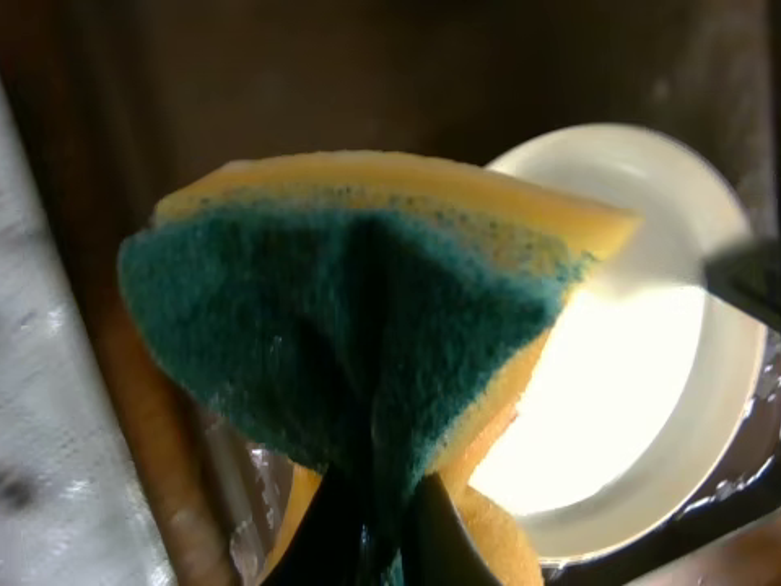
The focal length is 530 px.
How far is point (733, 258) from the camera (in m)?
0.240
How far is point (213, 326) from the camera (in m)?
0.088
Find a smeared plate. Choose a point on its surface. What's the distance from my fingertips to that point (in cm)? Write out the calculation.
Where the fingertips would meet: pixel (383, 481), depth ≈ 9.5 cm
Smeared plate: pixel (610, 446), depth ≈ 25.3 cm
Forward = object depth − fingertip depth = 25.3 − 9.5 = 15.8 cm
Right of the fingertips ≈ 10.8 cm
Down from the fingertips ≈ 3.9 cm
Straight-line distance = √(forward² + right² + down²) = √(15.8² + 10.8² + 3.9²) = 19.5 cm
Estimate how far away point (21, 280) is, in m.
0.170
